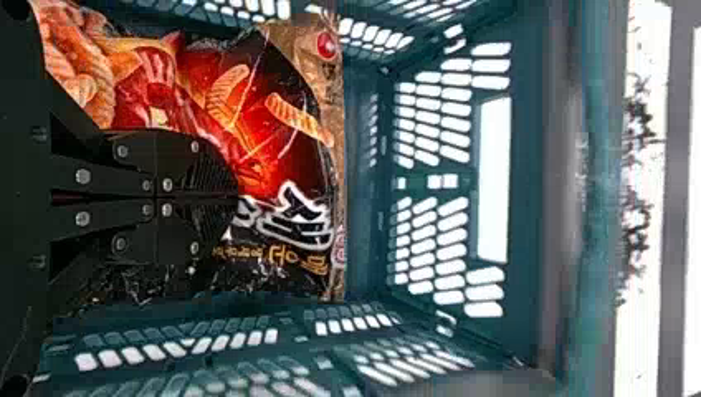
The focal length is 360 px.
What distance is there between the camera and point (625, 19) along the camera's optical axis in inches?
71.55

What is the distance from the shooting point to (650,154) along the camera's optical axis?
6.374 ft

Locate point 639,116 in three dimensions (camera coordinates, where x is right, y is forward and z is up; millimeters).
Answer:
(1532, 1887, 427)

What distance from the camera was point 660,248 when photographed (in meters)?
2.003

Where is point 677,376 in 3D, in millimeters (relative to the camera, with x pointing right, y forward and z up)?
(1919, 2099, -1057)

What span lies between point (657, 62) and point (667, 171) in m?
0.612

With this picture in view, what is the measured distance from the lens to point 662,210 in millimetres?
2005

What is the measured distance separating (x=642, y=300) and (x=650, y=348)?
294 millimetres

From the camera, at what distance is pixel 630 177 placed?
185.8cm

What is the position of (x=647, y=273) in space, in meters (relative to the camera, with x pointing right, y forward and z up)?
(1.620, 1.939, -0.421)

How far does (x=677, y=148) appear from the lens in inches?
81.69

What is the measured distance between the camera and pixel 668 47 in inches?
79.34

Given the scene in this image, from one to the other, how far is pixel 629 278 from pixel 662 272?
0.341 metres

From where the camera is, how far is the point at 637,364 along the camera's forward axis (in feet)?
6.245

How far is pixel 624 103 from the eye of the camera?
182.2cm
